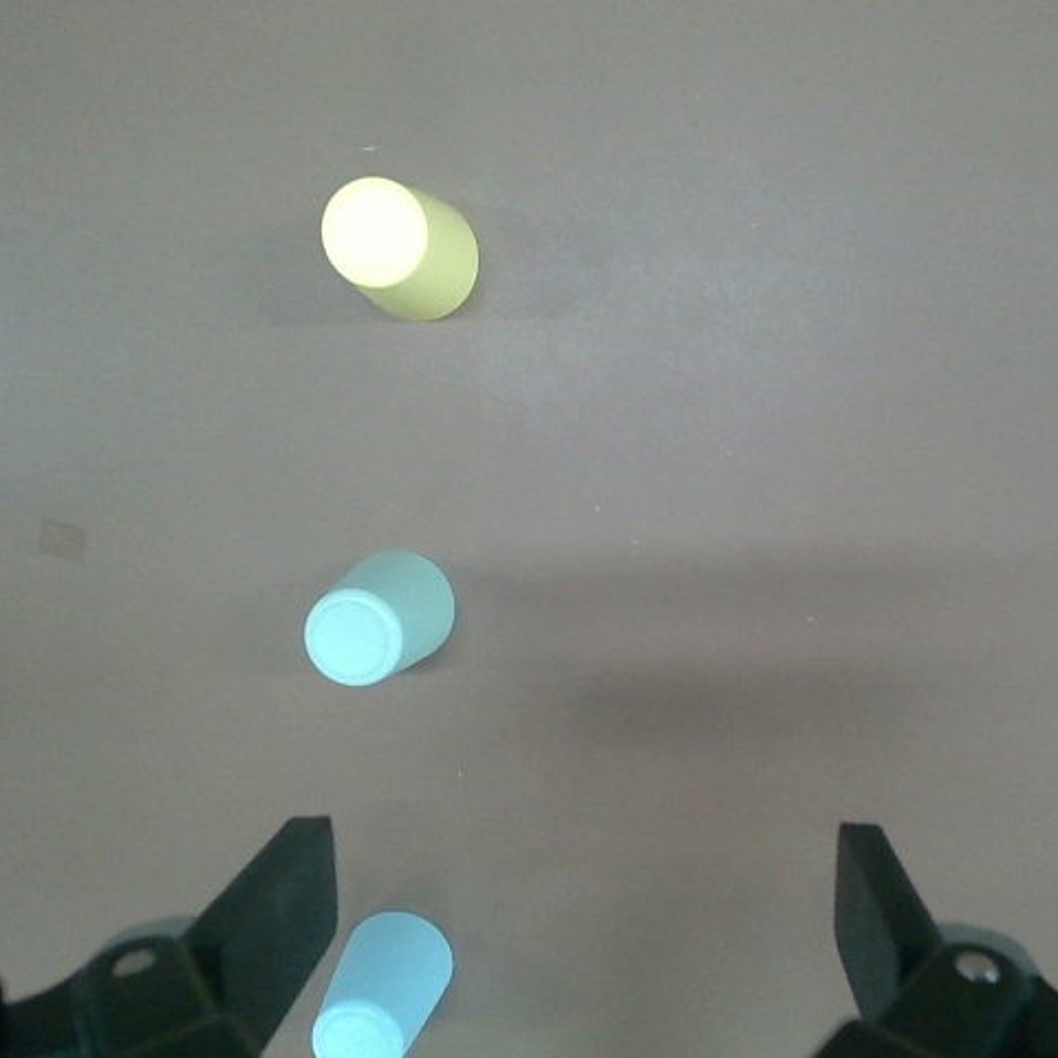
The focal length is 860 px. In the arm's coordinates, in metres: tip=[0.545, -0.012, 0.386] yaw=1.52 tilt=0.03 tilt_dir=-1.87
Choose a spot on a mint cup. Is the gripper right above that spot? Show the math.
Mint cup: pixel (389, 616)
Spot straight below the gripper: (647, 558)
Error right in the picture ≈ -0.143 m
Error up in the picture ≈ -0.018 m
Picture right, in the arm's axes = (cos(yaw), sin(yaw)) = (cos(1.52), sin(1.52)) = (0.051, 0.999)
Picture up, in the arm's axes = (-sin(yaw), cos(yaw)) = (-0.999, 0.051)
Move = error right · picture right + error up · picture up = -0.143 · (0.051, 0.999) + (-0.018) · (-0.999, 0.051) = (0.011, -0.144) m
Goal = tip + move = (0.545, -0.012) + (0.011, -0.144) = (0.556, -0.156) m
Distance to move = √(0.011² + (-0.144)²) = 0.144 m
Lined up (within 0.02 m)? 0.144 ≥ 0.02, so no
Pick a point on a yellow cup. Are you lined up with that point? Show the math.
Yellow cup: pixel (397, 243)
Spot straight below the gripper: (647, 558)
Error right in the picture ≈ -0.126 m
Error up in the picture ≈ 0.182 m
Picture right, in the arm's axes = (cos(yaw), sin(yaw)) = (cos(1.52), sin(1.52)) = (0.051, 0.999)
Picture up, in the arm's axes = (-sin(yaw), cos(yaw)) = (-0.999, 0.051)
Move = error right · picture right + error up · picture up = -0.126 · (0.051, 0.999) + 0.182 · (-0.999, 0.051) = (-0.188, -0.117) m
Goal = tip + move = (0.545, -0.012) + (-0.188, -0.117) = (0.357, -0.129) m
Distance to move = √((-0.188)² + (-0.117)²) = 0.221 m
Lined up (within 0.02 m)? 0.221 ≥ 0.02, so no
